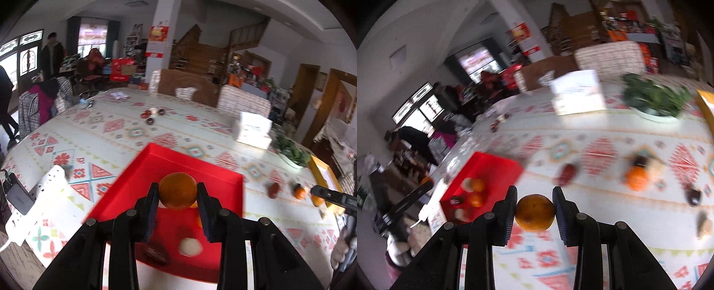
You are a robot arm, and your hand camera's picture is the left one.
[request] Estimate the distance that separates the round orange at pixel (178, 191) and the red rectangular tray at pixel (169, 160). No need to be exact.
[reply] It's about 22 cm.
[request] Estimate the distance between the camera and the round orange at pixel (178, 191). No need to be exact.
[reply] I'd estimate 10 cm.
[request] Edge to edge, how wide is the round orange at pixel (178, 191)? No need to be exact.
[reply] Around 3 cm across.
